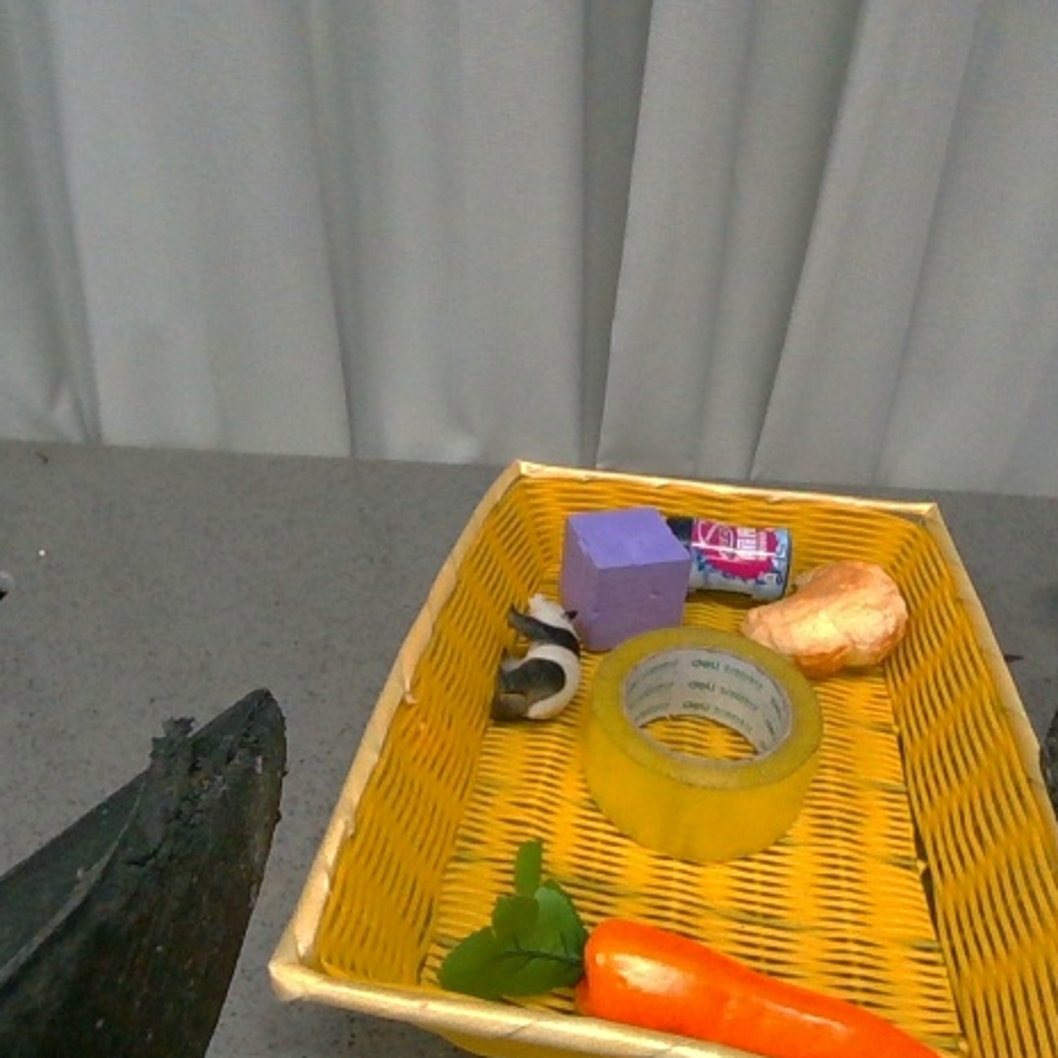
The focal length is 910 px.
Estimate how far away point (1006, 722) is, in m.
0.418
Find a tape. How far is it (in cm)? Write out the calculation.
Pixel: (688, 806)
Endpoints: (585, 725), (814, 763)
Apparent size = sqrt((814 - 585)**2 + (763 - 725)**2) = 232 px
Real size ~ 10.5 cm
Depth = focal length * real size / apparent size = 910 * 10.5 / 232 = 41.2 cm
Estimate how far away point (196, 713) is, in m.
0.491
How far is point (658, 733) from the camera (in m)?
0.485
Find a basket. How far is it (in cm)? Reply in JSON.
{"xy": [920, 897], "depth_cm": 40.5}
